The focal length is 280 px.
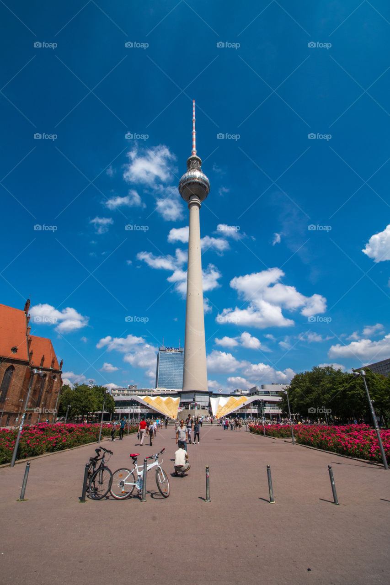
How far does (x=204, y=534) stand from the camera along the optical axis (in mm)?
6086

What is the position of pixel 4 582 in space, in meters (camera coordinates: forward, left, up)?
(4.30, 2.93, -4.46)

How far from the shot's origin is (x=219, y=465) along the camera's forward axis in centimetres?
1402

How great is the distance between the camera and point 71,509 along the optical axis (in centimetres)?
750

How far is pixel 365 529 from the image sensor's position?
634cm

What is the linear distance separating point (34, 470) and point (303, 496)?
11160 millimetres

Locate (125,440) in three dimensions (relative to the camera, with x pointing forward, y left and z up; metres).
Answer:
(25.38, 6.35, -13.48)

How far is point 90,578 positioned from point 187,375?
6806cm

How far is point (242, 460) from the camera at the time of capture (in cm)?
1527

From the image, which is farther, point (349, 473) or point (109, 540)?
point (349, 473)

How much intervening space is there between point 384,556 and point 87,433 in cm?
2328

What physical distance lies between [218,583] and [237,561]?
2.82 ft

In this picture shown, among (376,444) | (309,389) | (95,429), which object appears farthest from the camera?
(309,389)

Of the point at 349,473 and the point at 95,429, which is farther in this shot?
the point at 95,429

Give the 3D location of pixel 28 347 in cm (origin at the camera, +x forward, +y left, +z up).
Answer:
(5278, 3153, -1041)

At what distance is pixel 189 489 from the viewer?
9586 mm

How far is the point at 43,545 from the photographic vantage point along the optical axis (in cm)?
544

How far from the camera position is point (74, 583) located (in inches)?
169

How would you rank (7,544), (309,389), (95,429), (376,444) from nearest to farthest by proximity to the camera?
(7,544) → (376,444) → (95,429) → (309,389)

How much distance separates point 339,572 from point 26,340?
59476 millimetres

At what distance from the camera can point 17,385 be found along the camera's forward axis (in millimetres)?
46750

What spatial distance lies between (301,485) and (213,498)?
381 centimetres

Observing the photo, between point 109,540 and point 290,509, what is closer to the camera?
point 109,540
